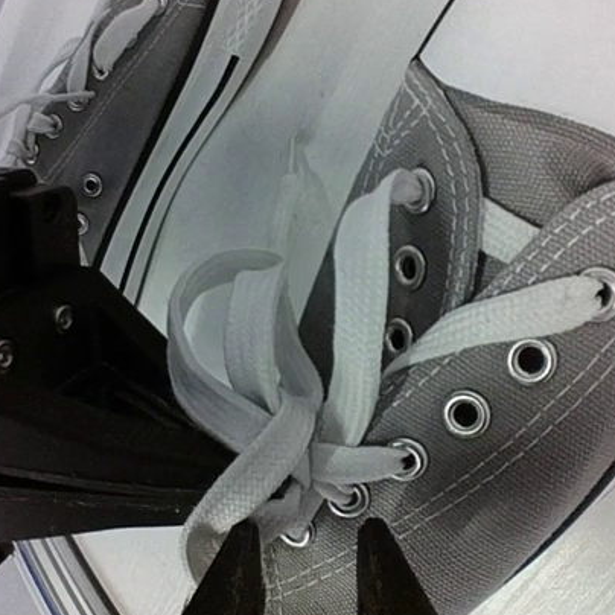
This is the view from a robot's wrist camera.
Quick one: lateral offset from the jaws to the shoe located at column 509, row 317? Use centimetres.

3.0 centimetres right.

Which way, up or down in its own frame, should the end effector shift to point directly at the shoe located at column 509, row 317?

Up.

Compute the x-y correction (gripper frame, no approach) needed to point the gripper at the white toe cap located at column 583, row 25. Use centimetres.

4.7 centimetres right; 9.3 centimetres up.

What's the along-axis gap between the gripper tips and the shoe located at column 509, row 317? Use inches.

0.3 inches.

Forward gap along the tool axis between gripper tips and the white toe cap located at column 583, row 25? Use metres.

0.030 metres.

